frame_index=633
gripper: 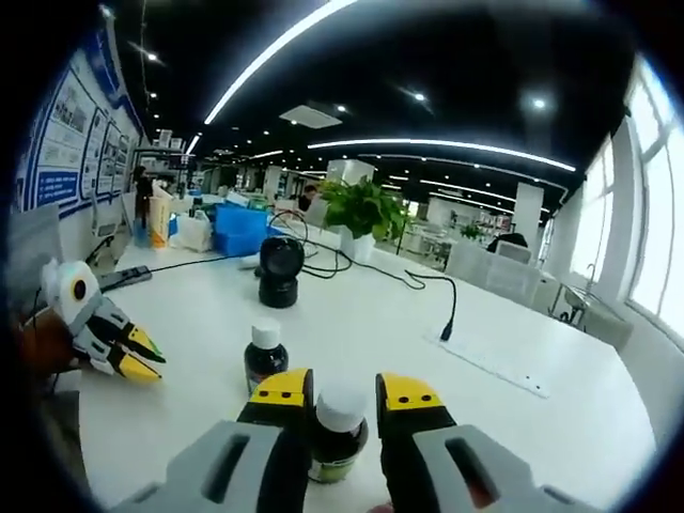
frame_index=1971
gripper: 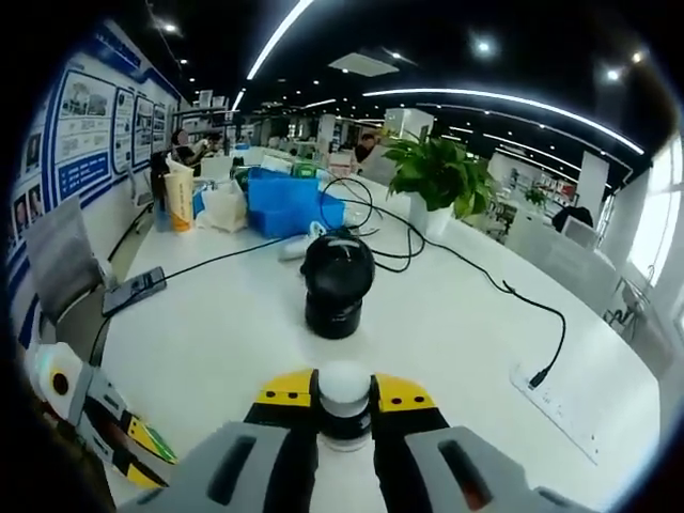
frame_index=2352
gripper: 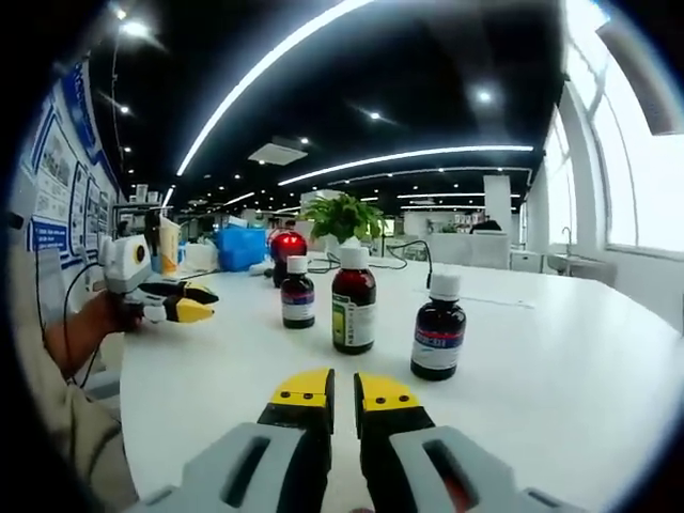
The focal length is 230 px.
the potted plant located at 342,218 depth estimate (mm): 942
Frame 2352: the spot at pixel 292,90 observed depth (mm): 2240
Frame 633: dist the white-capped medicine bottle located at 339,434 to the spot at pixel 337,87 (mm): 3810
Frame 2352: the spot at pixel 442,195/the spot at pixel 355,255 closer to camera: spot at pixel 355,255
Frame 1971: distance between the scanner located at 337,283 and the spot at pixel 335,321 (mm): 55
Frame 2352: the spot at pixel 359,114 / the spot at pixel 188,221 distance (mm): 5232
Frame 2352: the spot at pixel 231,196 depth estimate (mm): 5369
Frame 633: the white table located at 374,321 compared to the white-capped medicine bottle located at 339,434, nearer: white-capped medicine bottle
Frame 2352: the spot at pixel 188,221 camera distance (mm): 4994
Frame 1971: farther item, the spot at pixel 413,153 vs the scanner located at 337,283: spot at pixel 413,153
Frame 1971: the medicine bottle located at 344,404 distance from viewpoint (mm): 83
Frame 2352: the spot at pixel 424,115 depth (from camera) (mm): 2696
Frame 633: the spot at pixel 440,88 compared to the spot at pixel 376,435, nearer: spot at pixel 376,435
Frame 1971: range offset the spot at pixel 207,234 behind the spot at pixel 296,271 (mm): 74
